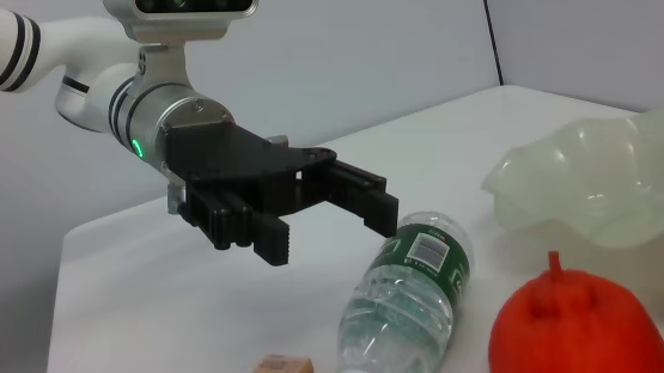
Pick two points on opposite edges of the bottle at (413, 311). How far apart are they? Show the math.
Physical size ≈ 5.9 cm
Endpoints: (354, 292), (453, 325)
Size in the image = sqrt((453 - 354)^2 + (325 - 292)^2) = 104 px
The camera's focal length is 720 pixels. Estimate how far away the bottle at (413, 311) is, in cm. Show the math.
Distance = focal length * physical size / size in the image = 720 * 5.9 / 104 = 40.8 cm
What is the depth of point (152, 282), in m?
0.649
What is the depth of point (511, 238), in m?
0.557
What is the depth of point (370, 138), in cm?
90.4
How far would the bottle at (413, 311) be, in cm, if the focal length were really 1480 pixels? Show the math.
Distance = focal length * physical size / size in the image = 1480 * 5.9 / 104 = 84.0 cm
